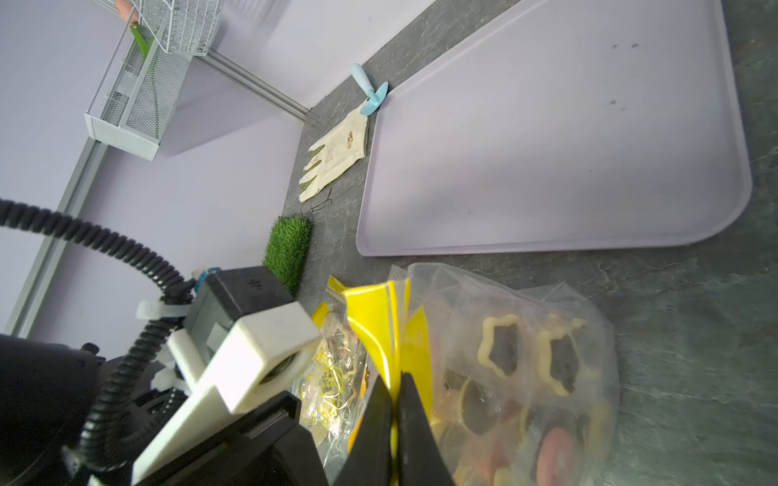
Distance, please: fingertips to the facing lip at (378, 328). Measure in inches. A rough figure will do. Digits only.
1
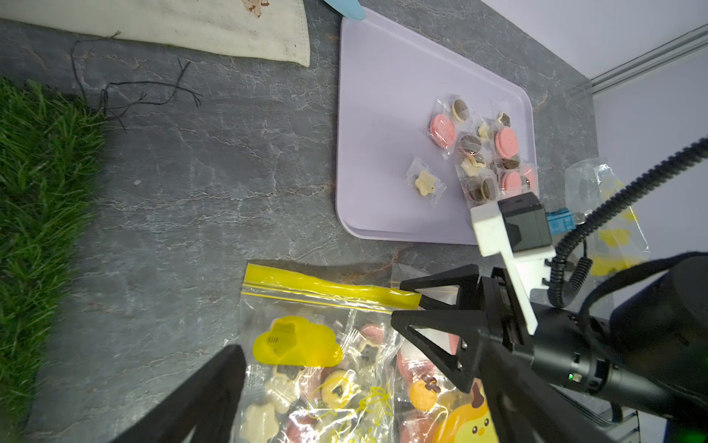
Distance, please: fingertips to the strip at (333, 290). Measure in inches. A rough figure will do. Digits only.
6
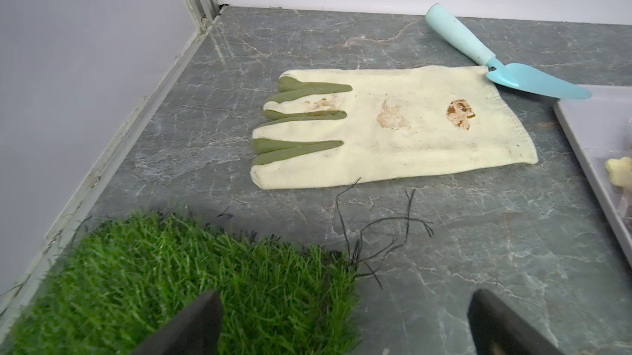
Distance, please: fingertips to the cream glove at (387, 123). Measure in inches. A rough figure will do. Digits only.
7
